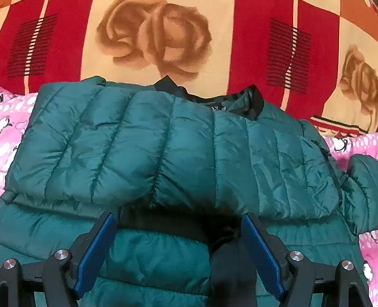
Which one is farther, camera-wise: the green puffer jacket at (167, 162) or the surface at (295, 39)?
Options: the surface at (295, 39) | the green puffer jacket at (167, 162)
the surface at (295, 39)

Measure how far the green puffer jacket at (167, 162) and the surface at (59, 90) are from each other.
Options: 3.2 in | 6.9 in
6.9 in

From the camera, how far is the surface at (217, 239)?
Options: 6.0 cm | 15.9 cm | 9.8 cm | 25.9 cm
15.9 cm

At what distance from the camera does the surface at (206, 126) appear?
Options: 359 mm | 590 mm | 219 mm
219 mm

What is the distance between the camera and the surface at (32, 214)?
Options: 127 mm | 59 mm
127 mm

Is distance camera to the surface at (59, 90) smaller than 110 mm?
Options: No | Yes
No

